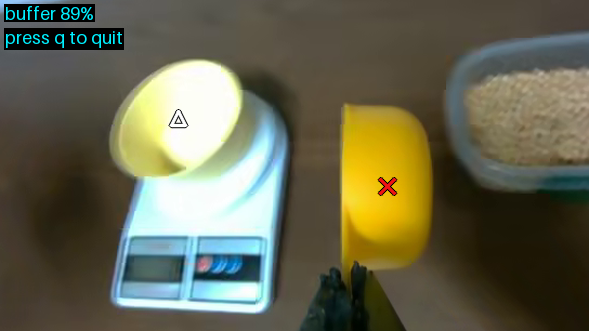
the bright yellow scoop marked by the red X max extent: 5.6 cm
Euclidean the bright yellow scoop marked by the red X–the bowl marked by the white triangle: 29.8 cm
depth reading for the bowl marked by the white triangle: 34.2 cm
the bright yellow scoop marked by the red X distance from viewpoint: 10.7 cm
